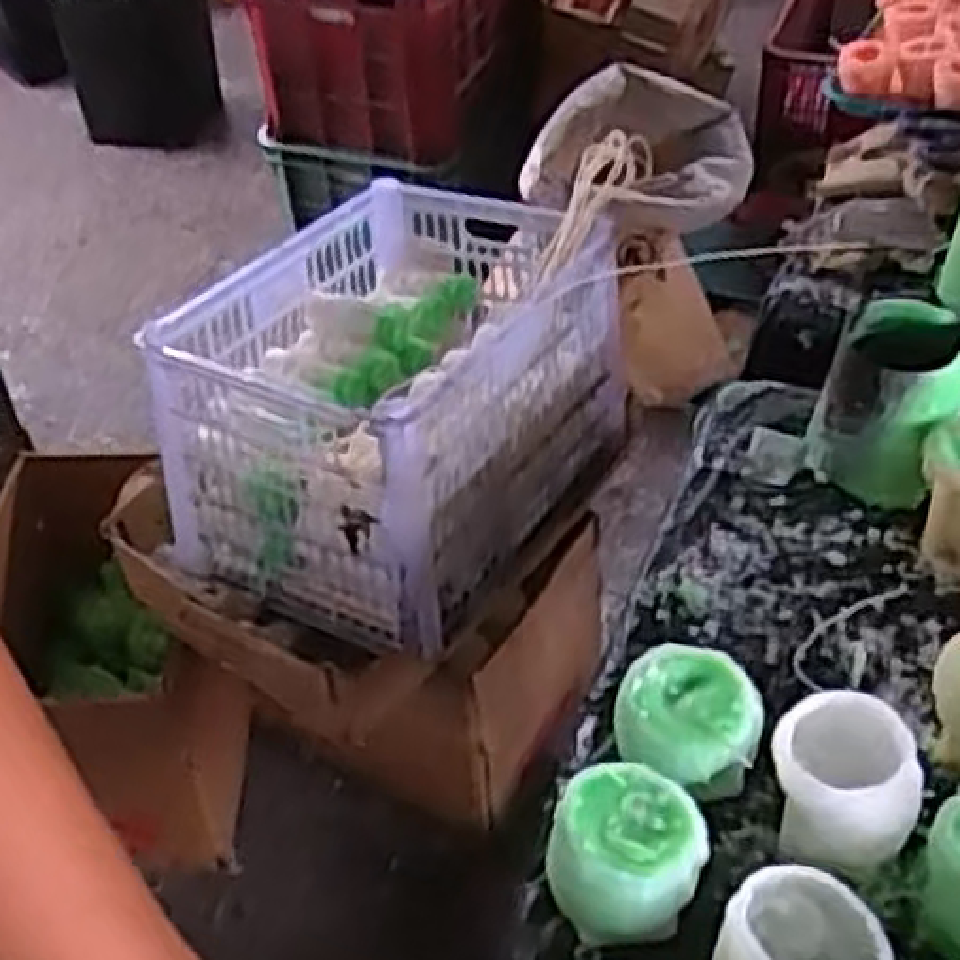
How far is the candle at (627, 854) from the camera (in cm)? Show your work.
Edge pixels: (626, 762), (626, 944)
Actual size ≈ 9.0 cm
Size in pixels = 944 - 762 = 182 px
Focal length ≈ 1300 px
Distance from the camera = focal length · actual size / size in pixels = 1300 · 9.0 / 182 = 64.3 cm
